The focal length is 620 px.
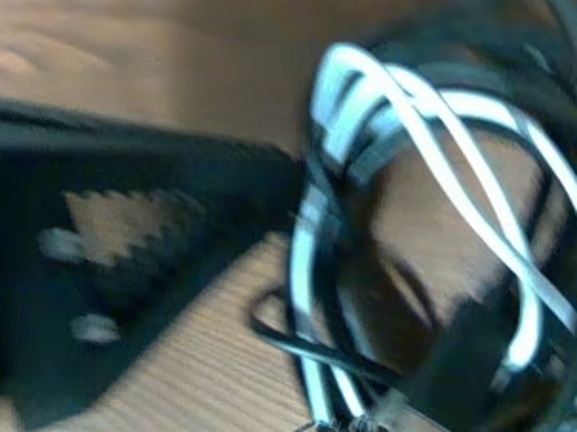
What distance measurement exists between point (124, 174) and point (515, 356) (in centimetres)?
9.4

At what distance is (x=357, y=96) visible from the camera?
6.25 inches

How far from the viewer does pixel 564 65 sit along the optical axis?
0.132 m

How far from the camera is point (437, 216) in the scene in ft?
0.553

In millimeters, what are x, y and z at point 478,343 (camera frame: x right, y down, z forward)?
(43, 29, 134)

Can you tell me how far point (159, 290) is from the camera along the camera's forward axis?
0.148 meters

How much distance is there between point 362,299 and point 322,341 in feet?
0.066

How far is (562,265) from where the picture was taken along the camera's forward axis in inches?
5.25

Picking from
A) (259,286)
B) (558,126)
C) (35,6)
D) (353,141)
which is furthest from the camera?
(35,6)

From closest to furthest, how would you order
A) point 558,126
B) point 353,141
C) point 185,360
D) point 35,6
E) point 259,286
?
point 558,126, point 353,141, point 259,286, point 185,360, point 35,6

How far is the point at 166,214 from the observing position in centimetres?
15.1

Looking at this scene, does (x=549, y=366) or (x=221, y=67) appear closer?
(x=549, y=366)

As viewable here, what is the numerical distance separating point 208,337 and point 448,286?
11.5 cm

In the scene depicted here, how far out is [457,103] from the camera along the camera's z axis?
144mm

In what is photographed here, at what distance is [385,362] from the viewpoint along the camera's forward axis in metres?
0.184

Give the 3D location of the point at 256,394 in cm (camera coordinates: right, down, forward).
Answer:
(-1.2, 6.7, 22.8)

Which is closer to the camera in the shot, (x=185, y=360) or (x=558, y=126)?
(x=558, y=126)

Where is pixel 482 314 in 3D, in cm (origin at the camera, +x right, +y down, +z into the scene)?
(4.4, 2.2, 13.6)

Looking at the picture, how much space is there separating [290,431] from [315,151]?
0.104m

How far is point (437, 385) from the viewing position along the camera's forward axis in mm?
133

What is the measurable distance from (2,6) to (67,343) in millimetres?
299

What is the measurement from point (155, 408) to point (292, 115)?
154 mm

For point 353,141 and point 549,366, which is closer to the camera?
point 549,366
